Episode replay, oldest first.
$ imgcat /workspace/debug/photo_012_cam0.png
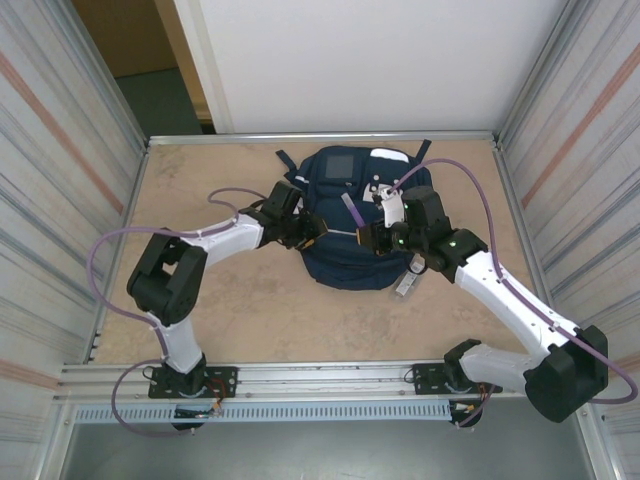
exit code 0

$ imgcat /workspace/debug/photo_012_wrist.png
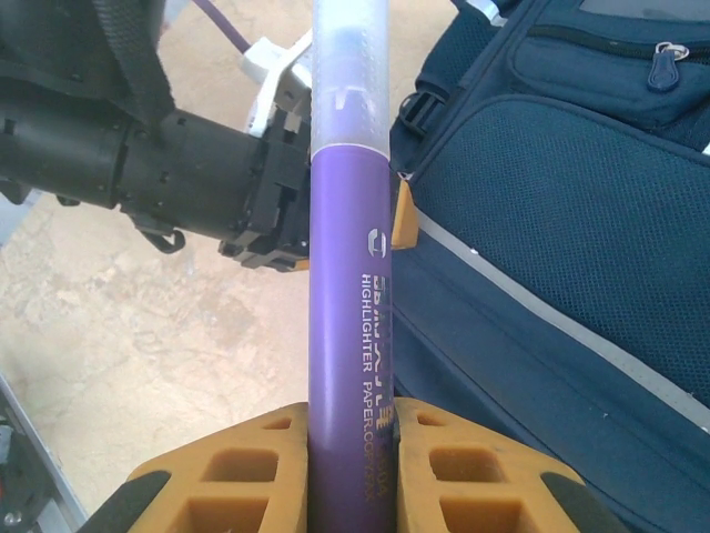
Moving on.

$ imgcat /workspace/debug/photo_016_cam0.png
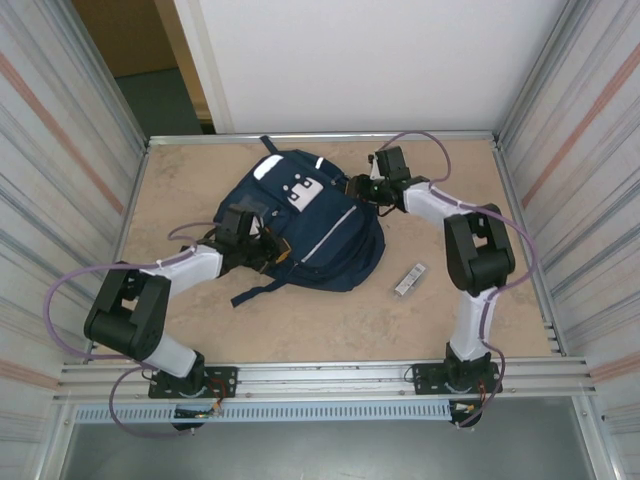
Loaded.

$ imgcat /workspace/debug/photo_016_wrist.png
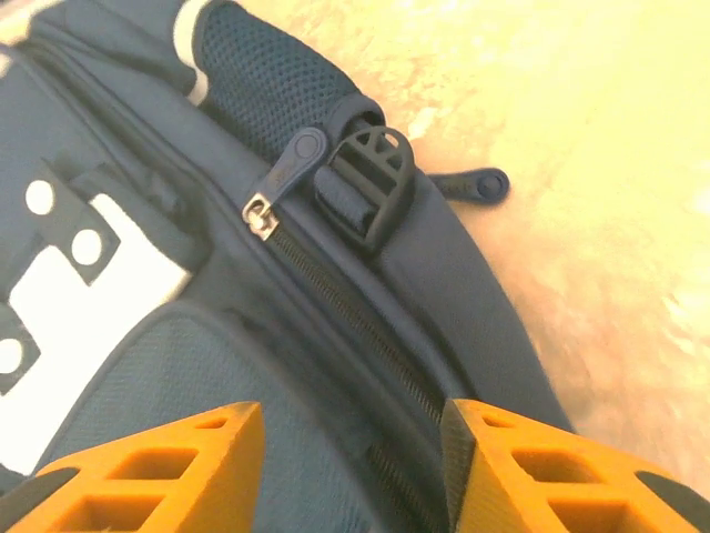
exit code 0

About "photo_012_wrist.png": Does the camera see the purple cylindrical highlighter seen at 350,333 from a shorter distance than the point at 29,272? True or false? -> True.
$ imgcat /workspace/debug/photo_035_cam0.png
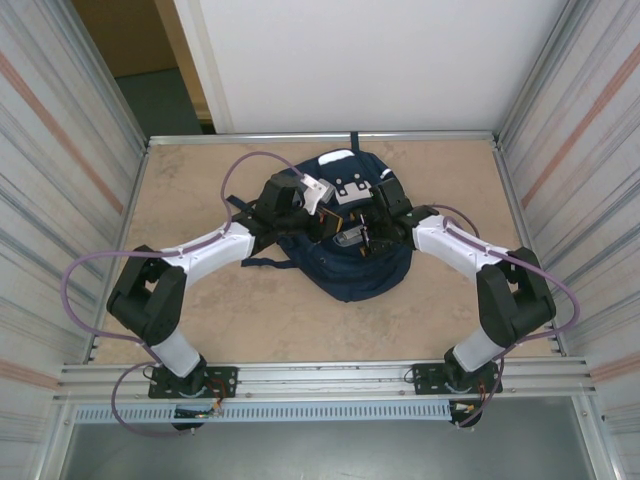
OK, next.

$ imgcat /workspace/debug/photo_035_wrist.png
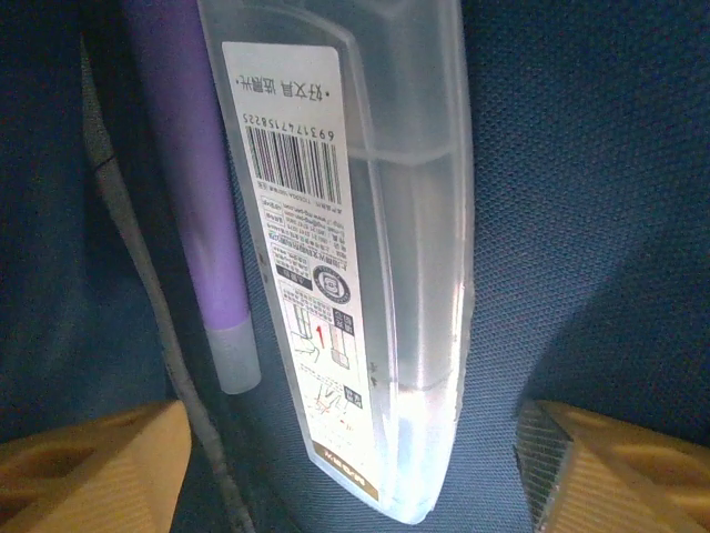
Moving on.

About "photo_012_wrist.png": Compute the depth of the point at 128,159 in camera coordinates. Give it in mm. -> 183
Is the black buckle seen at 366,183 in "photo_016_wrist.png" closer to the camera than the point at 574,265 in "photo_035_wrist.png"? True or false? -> False.
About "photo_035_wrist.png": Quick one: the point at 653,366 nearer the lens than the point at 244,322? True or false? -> True.
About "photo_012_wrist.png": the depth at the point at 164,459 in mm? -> 67
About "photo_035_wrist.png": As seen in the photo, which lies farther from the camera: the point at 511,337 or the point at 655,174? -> point at 511,337
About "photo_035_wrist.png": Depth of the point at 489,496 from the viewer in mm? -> 109
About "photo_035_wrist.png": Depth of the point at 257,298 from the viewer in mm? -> 133
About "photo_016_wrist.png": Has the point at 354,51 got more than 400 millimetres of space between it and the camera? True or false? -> False.
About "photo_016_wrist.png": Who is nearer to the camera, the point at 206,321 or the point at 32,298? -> point at 206,321
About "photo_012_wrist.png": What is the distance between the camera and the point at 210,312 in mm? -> 394
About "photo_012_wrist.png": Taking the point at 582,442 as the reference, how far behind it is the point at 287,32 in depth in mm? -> 322
